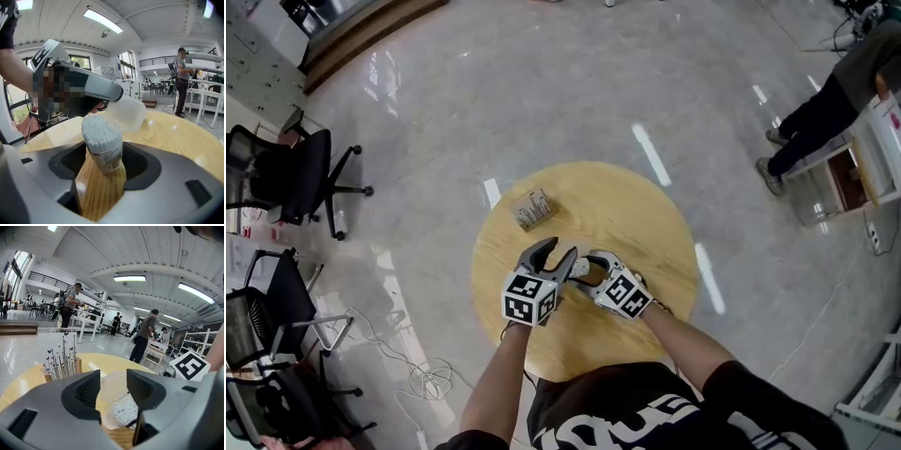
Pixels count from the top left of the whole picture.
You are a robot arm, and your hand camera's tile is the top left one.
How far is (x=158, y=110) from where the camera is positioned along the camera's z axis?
2.069 m

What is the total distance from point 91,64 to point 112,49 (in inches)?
56.24

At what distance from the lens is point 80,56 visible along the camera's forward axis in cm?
221.1

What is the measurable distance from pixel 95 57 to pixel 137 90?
3.513m

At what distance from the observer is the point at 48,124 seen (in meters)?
1.349

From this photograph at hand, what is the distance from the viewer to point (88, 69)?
2644mm

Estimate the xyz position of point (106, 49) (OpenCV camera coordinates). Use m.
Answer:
(-0.203, -3.153, 2.515)

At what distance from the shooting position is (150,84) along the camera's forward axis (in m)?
3.647

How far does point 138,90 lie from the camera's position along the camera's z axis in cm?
20.0

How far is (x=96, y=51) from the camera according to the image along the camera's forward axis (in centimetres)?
233.0

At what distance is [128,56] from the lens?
4439 mm

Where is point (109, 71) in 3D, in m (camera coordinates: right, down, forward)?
(-0.094, -1.853, 2.683)

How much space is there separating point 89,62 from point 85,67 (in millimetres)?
311

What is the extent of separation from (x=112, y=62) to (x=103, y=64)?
73.2cm

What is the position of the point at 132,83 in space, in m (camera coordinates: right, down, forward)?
(0.069, -0.094, 0.206)

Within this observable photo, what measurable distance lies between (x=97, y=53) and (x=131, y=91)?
3.696m

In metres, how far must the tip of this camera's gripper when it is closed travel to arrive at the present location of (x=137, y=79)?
0.205

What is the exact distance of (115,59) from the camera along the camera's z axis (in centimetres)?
348.3

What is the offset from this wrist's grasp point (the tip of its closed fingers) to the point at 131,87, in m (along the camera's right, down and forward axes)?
(0.085, -0.129, 0.103)

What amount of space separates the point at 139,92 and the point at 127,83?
53 mm
